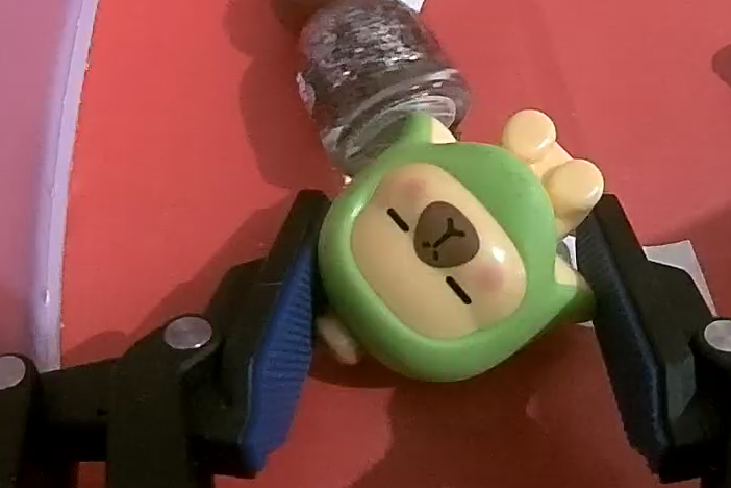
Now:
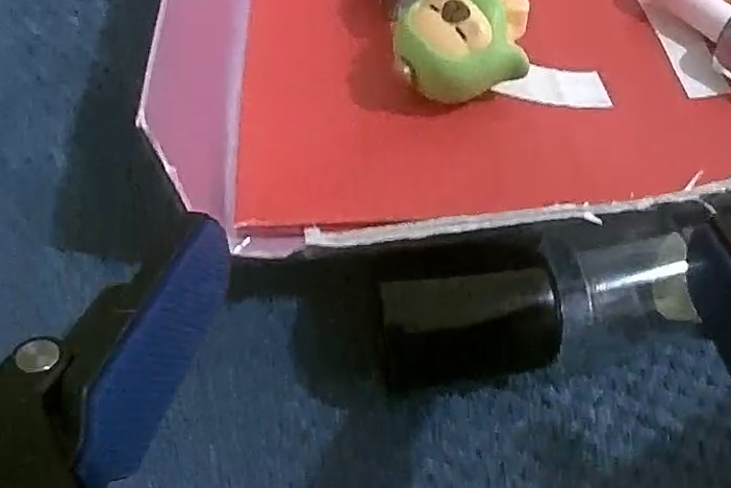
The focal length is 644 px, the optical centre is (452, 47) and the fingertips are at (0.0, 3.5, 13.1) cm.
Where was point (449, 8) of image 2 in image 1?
[431, 228]
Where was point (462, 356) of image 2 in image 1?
out of view
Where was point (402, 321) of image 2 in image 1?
out of view
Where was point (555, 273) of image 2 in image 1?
out of view
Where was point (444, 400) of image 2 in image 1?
out of view
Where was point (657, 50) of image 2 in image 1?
out of view
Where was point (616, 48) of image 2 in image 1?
[716, 165]
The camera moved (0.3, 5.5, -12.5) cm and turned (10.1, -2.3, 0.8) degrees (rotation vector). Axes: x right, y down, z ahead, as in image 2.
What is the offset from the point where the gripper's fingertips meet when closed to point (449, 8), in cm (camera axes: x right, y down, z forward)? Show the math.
Match in image 1: (431, 228)
Lens distortion: small
With the camera's turn undone = (431, 228) rotated by (-10.1, 2.3, -0.8) degrees = (460, 358)
Parallax in y = 358 - 8 = 350 px
Pixels from centre = 358 - 47 = 311 px
Depth = (focal length · move down - pixels from centre · move ahead) / parallax = (644 · 5.5 - 311 · (-12.5)) / 350 = (3542 - (-3887.5)) / 350 = 7429.5 / 350 = 21.2 cm
Right of the camera = (x - centre x) · depth / focal length = (449 - 452) · 21.2 / 644 = -0.1 cm
Down from the camera = (y - centre y) · depth / focal length = (8 - 47) · 21.2 / 644 = -1.3 cm
From the fingertips = (right, down, depth) - fingertips = (-0.1, -1.3, 21.2) - (0.0, 3.5, 13.1) = (-0.1, -4.8, 8.1) cm
Would closing now pinch that exact spot? no
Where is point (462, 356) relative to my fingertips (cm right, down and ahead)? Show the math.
Match in image 1: out of view, so can't triangulate
Depth ≈ 14.0 cm
Right of the camera ≈ 0.2 cm
Down from the camera ≈ 7.3 cm
From the fingertips = (right, down, depth) - fingertips = (0.2, 7.3, 14.0) - (0.0, 3.5, 13.1) = (0.2, 3.8, 0.9) cm
Would closing now pinch that exact spot? no
